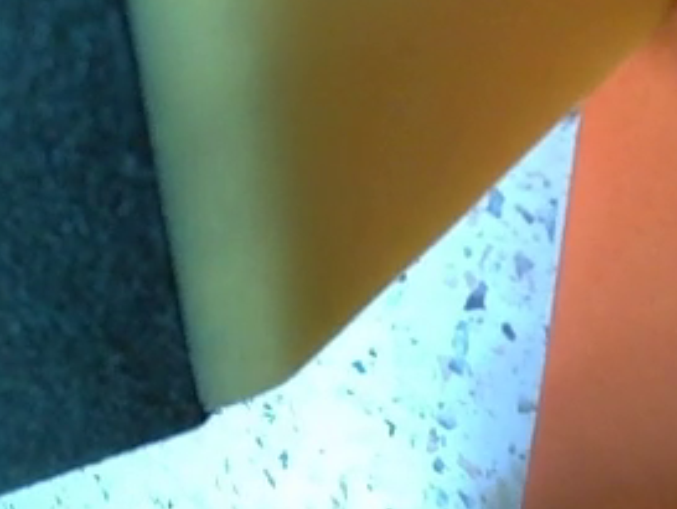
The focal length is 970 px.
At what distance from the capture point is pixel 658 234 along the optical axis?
0.067 meters

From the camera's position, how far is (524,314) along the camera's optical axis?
8.0cm

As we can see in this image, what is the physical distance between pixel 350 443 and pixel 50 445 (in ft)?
0.191

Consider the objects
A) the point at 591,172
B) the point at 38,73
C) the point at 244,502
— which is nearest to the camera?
the point at 38,73

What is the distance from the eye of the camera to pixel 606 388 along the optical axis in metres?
0.074

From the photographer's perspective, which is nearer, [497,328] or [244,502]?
[497,328]

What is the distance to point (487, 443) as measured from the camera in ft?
0.283

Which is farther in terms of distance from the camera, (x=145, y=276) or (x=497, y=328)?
(x=497, y=328)

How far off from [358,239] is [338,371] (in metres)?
0.059

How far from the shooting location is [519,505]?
8.4 centimetres

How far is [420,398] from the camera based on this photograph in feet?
0.305

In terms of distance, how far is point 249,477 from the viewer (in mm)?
125

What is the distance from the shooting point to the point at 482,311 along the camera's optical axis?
84 millimetres

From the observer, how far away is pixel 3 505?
0.751 ft

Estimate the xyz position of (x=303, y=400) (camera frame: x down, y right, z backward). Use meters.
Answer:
(0.017, -0.004, -0.111)

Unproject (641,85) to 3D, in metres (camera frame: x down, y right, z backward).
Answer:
(-0.012, 0.021, -0.066)

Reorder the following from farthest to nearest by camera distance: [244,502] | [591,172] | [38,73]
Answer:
[244,502]
[591,172]
[38,73]

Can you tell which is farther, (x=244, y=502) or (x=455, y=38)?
(x=244, y=502)

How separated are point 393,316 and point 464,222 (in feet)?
0.049

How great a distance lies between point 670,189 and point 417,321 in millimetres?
32

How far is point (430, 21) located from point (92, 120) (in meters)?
0.015

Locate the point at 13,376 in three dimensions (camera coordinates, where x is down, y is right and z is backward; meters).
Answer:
(0.006, -0.015, -0.046)
